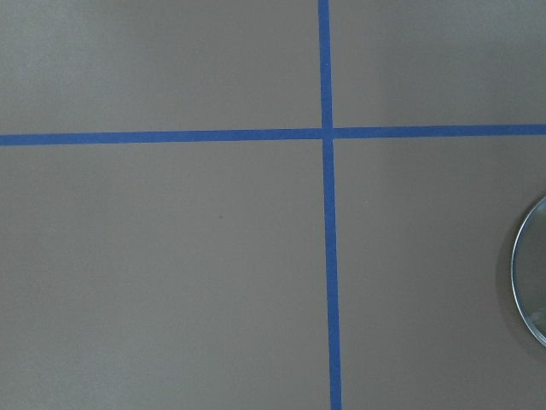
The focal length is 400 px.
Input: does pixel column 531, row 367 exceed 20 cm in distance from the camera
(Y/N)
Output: Y.
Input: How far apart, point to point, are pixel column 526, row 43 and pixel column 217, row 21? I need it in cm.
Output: Close to 29 cm.
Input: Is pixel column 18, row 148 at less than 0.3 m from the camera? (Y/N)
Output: N.
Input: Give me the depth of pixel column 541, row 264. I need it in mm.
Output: 368 mm or so.
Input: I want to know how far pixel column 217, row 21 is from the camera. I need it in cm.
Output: About 37 cm.
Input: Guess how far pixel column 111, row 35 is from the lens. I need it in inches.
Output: Pixel column 111, row 35 sits about 15 in away.
